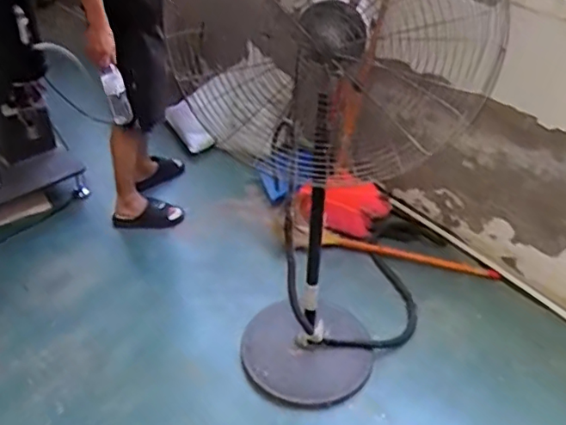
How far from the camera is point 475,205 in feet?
7.21

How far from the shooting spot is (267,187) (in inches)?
94.09

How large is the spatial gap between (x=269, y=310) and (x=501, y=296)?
2.709 ft

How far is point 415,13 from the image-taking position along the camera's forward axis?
2.00m

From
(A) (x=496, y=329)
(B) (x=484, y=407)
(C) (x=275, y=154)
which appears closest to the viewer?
(C) (x=275, y=154)

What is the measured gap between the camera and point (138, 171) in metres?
2.18

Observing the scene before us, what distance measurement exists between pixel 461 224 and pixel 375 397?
85.1 cm

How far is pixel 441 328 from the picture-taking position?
6.384 ft

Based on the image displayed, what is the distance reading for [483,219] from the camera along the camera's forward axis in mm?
2175

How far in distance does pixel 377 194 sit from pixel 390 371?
2.374 feet

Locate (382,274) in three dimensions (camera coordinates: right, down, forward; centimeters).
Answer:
(35.7, 22.4, 208.8)

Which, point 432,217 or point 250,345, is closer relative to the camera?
point 250,345

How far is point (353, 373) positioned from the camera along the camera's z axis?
175.7cm

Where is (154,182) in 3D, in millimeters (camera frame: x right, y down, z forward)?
(-552, -127, 2494)

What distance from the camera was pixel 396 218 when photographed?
2.35m

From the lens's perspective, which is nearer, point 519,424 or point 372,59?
point 519,424

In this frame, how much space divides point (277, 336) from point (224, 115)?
73.3 centimetres

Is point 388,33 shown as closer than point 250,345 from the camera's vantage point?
No

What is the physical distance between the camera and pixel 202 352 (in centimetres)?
189.1

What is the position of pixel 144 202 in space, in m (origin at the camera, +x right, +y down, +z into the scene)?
(-0.555, -0.040, 2.324)

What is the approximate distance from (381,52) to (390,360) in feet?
3.42

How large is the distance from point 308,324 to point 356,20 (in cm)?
90.3

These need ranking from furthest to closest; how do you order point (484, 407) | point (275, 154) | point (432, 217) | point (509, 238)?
point (432, 217)
point (509, 238)
point (484, 407)
point (275, 154)
